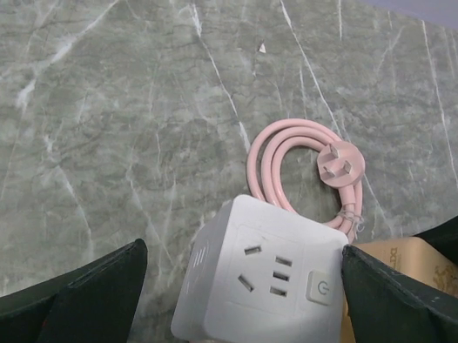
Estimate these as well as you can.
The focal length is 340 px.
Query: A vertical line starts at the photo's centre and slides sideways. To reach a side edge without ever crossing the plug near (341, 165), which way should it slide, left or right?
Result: left
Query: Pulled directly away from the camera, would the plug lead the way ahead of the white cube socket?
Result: yes
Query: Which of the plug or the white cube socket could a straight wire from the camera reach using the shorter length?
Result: the white cube socket
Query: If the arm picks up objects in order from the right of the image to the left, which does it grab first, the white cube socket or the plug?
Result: the plug
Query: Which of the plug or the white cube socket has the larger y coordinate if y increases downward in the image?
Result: the white cube socket
